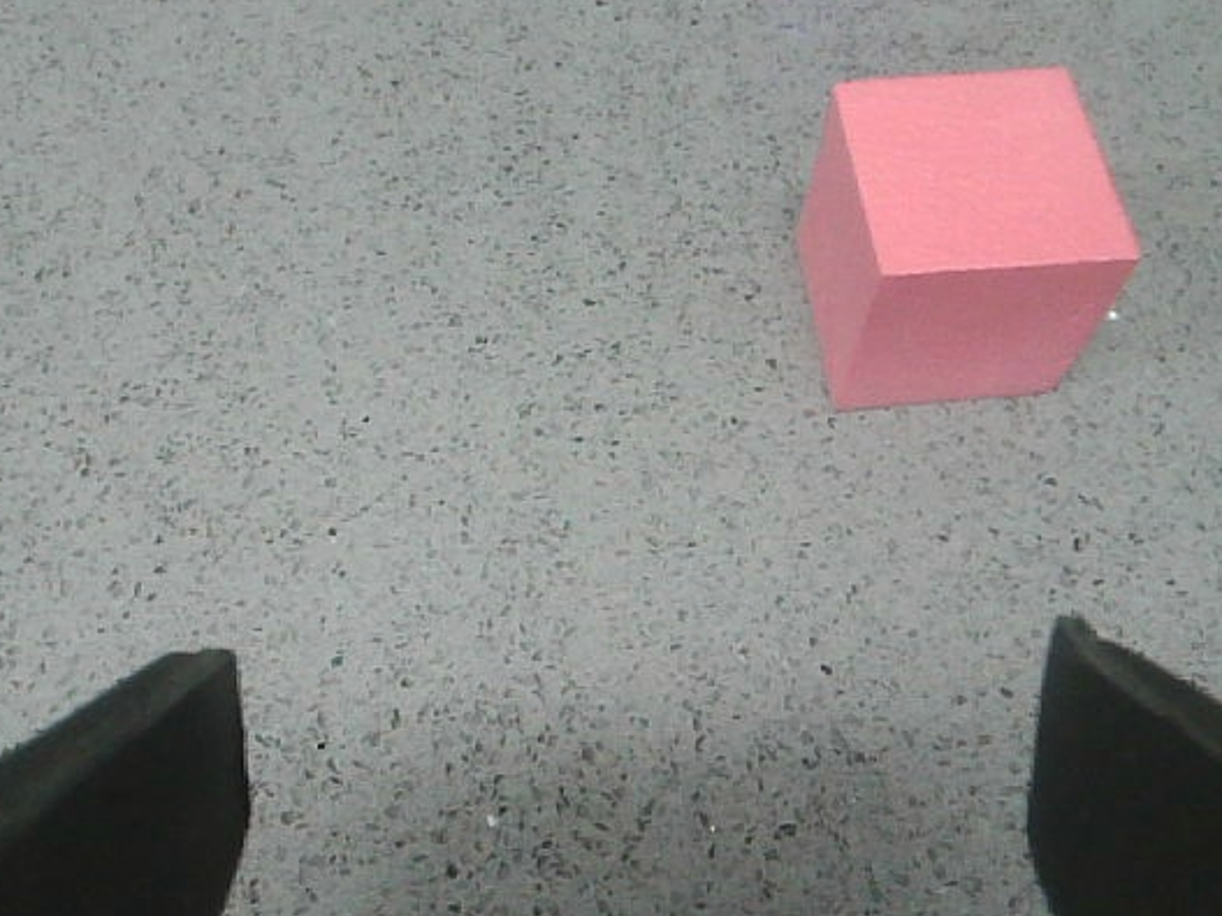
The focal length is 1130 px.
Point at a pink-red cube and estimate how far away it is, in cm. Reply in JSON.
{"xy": [965, 230], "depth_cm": 25.7}
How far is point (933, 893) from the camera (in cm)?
24.2
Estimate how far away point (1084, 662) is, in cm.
9.9
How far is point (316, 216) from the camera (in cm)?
32.5
